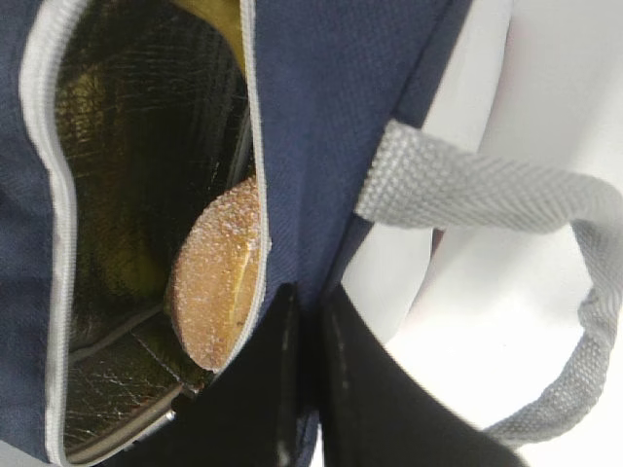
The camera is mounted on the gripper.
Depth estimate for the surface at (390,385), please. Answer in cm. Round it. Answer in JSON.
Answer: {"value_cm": 7}
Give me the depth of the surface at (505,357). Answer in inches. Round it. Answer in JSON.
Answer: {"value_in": 10}
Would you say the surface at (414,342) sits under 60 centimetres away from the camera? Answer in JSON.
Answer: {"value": true}
